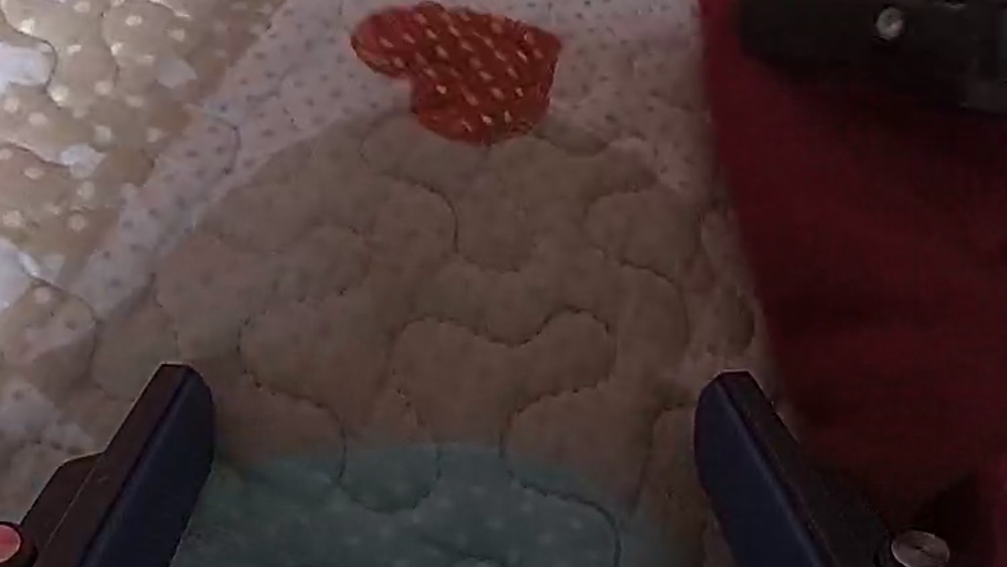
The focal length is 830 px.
Farther one, the red heart @ (x=457, y=69) or the quilt @ (x=87, y=167)? The more distant is the red heart.
7 cm of clearance, enough for the red heart @ (x=457, y=69)? yes
